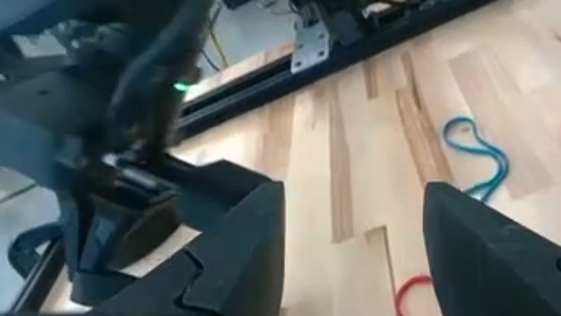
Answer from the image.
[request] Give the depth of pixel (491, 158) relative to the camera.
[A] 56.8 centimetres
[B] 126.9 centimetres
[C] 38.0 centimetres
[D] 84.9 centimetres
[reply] C
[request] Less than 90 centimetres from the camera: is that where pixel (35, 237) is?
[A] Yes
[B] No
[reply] A
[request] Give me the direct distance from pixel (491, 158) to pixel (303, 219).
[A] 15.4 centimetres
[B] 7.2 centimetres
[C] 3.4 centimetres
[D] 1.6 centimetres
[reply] A
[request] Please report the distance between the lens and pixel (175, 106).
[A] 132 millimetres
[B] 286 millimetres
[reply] B
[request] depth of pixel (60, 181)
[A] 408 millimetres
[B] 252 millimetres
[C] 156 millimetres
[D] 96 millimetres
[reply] B
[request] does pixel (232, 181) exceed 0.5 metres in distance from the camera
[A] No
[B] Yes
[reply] A
